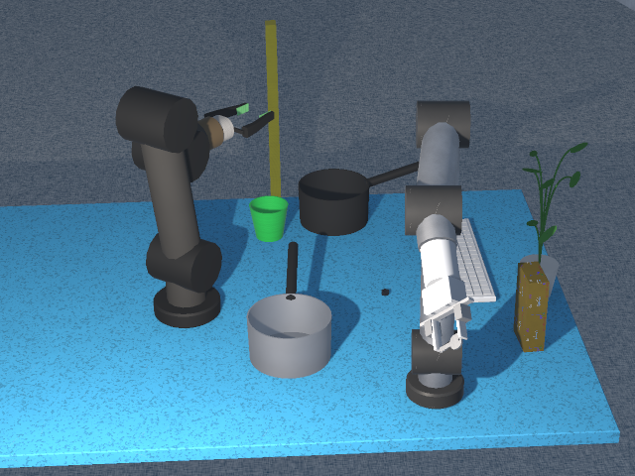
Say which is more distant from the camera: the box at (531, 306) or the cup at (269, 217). cup
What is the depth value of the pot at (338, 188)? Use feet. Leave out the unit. 10.6
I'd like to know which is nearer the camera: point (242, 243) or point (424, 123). point (424, 123)
